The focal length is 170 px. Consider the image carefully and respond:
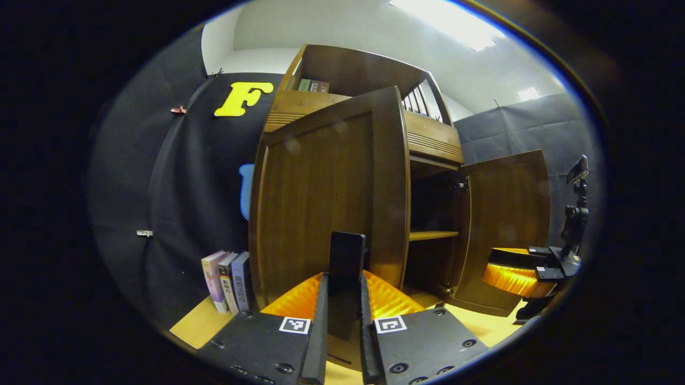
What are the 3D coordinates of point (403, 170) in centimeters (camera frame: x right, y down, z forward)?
(6.1, -2.7, 15.6)

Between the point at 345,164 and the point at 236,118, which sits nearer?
the point at 345,164

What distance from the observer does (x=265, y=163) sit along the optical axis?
1.022 feet

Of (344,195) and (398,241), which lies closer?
(398,241)

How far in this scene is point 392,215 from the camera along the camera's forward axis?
0.519 feet

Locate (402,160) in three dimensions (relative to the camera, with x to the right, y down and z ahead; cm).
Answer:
(6.1, -3.8, 15.8)

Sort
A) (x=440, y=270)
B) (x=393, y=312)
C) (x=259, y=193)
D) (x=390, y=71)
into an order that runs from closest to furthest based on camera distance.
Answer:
(x=393, y=312)
(x=259, y=193)
(x=440, y=270)
(x=390, y=71)

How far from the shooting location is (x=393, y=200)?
159mm

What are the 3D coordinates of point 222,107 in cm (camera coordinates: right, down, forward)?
(-65.0, -54.6, 66.3)

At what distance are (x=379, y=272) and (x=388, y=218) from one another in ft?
0.22

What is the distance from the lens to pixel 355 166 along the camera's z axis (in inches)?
7.61

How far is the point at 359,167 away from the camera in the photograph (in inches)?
7.50

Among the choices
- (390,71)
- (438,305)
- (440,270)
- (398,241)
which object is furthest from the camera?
(390,71)

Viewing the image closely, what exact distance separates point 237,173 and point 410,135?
72.7 centimetres

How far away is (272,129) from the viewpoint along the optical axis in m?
0.33

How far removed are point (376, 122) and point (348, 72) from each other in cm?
71.9

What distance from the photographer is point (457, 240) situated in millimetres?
424

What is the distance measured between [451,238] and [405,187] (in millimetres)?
449

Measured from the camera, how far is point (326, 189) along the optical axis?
21.3cm

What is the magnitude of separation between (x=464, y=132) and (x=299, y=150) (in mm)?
1414

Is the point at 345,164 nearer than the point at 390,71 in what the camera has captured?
Yes

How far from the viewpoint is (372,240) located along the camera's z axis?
0.17m

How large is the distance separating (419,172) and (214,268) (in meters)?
0.74
